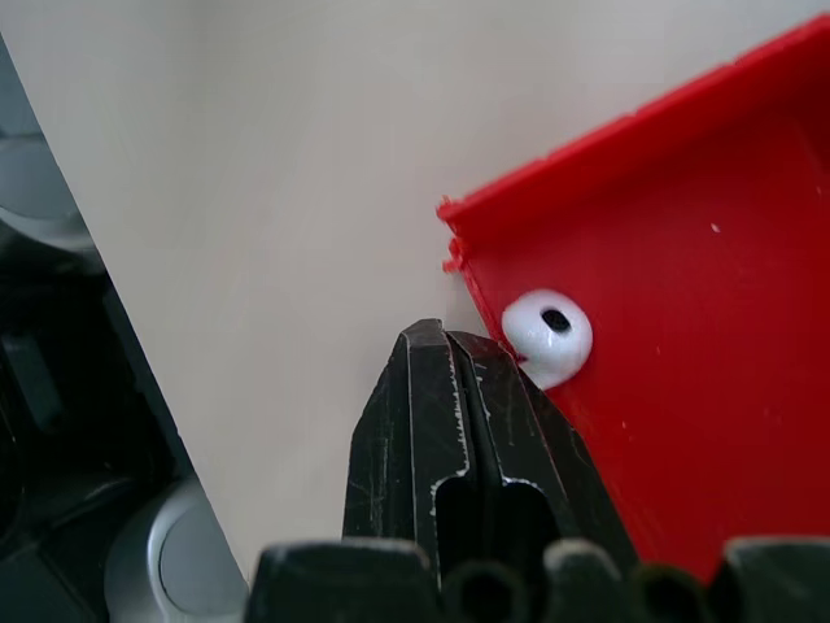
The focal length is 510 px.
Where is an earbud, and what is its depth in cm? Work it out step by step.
Position in the image: (546, 334)
Endpoints: (529, 292), (571, 377)
Size in pixels = sqrt((571 - 529)^2 + (377 - 292)^2) = 95 px
True size ≈ 1.8 cm
Distance from the camera = focal length * true size / size in pixels = 510 * 1.8 / 95 = 9.7 cm
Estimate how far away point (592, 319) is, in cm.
10.5
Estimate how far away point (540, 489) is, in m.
0.06
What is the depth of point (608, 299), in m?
0.10
